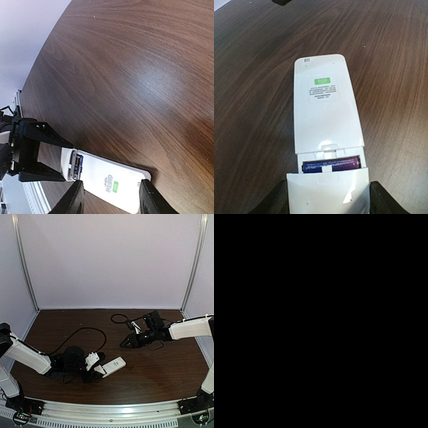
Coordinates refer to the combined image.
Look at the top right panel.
Prompt: What's nearer the camera in this picture, the battery cover at (327, 186) or the remote control at (324, 107)? Answer in a sentence.
Response: The battery cover is closer to the camera.

Prompt: Guess how far the surface at (226, 169) is from the lens. A rough figure will do. Answer in a sentence.
Response: The depth is 0.12 m.

Prompt: Between the remote control at (324, 107) and the battery cover at (327, 186), how far is it? A rough figure will do. Tell me briefly.
Response: Best guess: 0.07 m.

Prompt: camera to the surface at (222, 162) distance pls
A rough figure will do. Answer in a sentence.
Response: The camera is 0.12 m from the surface at (222, 162).

